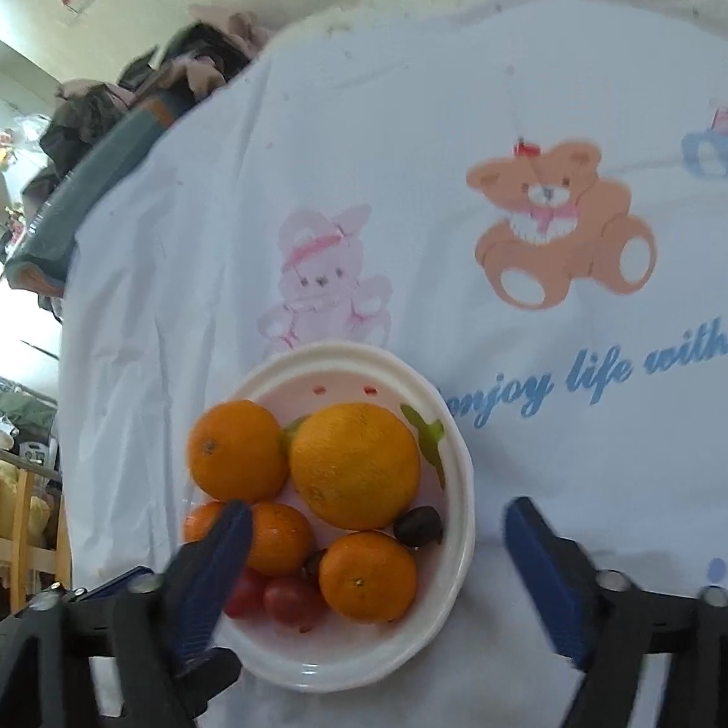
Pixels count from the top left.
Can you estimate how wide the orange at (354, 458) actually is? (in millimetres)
Approx. 58mm
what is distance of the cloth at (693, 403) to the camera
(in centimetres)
Approx. 13.1cm
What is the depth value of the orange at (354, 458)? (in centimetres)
Approx. 16.0cm
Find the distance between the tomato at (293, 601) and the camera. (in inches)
Approx. 7.1in
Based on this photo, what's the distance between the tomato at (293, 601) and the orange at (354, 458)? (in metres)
Approx. 0.090m
